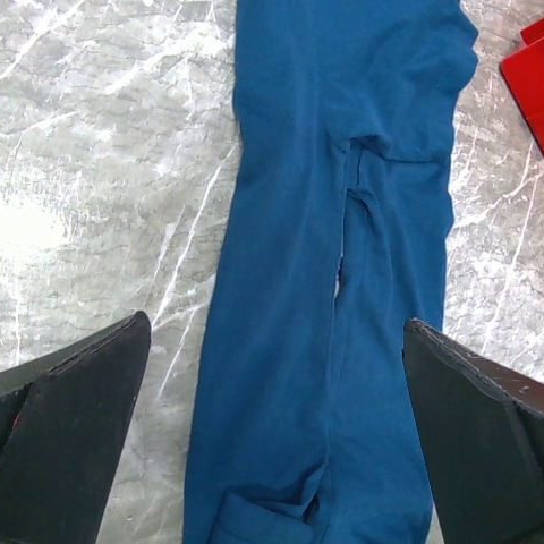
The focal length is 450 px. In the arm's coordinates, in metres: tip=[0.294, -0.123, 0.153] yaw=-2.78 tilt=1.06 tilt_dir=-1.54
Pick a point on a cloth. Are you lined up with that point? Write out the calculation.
Cloth: pixel (305, 453)
Spot straight below the gripper: (167, 320)
Error right in the picture ≈ 0.091 m
Error up in the picture ≈ -0.089 m
Picture right, in the arm's axes = (cos(yaw), sin(yaw)) = (cos(-2.78), sin(-2.78)) = (-0.935, -0.354)
Picture up, in the arm's axes = (-sin(yaw), cos(yaw)) = (0.354, -0.935)
Move = error right · picture right + error up · picture up = 0.091 · (-0.935, -0.354) + (-0.089) · (0.354, -0.935) = (-0.117, 0.051) m
Target = tip + move = (0.294, -0.123) + (-0.117, 0.051) = (0.177, -0.072) m
Length of the move = √((-0.117)² + 0.051²) = 0.128 m
Lined up (within 0.02 m)? 0.128 ≥ 0.02, so no
